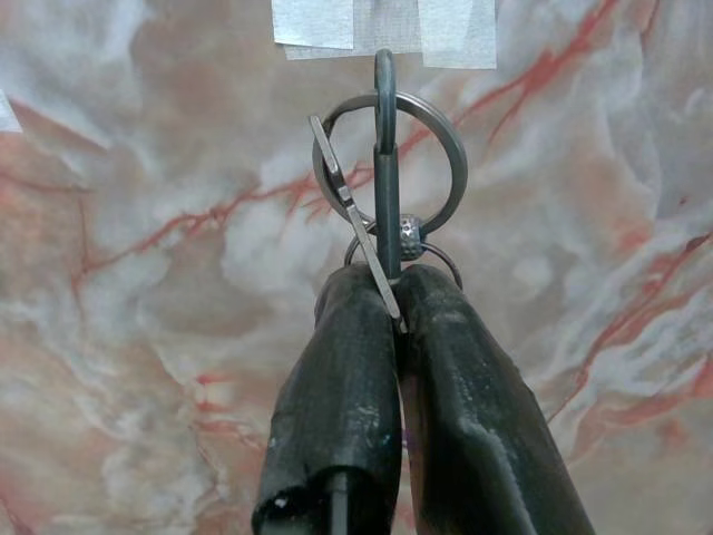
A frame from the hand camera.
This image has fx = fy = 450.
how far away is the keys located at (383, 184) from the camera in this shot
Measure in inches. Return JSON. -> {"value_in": 3.5}
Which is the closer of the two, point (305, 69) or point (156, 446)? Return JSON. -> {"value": "point (305, 69)"}
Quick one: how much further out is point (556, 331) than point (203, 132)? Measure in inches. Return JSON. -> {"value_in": 3.3}
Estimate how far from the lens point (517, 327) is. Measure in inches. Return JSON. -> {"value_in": 11.0}
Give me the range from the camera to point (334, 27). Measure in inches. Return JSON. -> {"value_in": 7.4}
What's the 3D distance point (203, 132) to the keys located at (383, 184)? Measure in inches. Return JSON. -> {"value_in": 5.5}
